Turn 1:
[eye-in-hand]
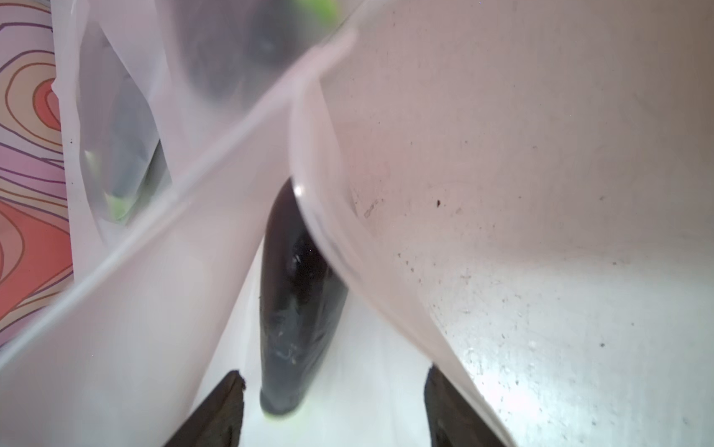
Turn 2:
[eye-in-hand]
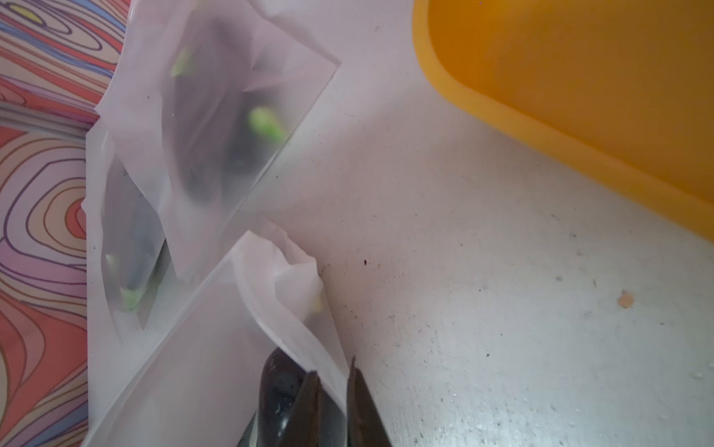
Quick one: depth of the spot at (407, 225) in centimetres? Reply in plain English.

I'd estimate 20.3 cm.

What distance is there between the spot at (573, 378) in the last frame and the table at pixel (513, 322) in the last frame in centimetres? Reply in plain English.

Close to 3.5 cm.

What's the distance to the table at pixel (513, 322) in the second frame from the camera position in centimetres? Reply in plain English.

Close to 17.0 cm.

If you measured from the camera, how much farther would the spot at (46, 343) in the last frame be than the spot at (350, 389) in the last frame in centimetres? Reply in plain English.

Close to 41.8 cm.

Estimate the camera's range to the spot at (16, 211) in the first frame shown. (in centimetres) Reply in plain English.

44.8 cm, roughly.

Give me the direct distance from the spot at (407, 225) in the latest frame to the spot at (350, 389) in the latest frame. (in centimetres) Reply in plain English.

Somewhere around 13.2 cm.

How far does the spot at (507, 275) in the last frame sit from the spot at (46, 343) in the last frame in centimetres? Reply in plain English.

approx 79.4 cm

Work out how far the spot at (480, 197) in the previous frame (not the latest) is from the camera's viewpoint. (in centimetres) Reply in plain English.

Close to 15.6 cm.

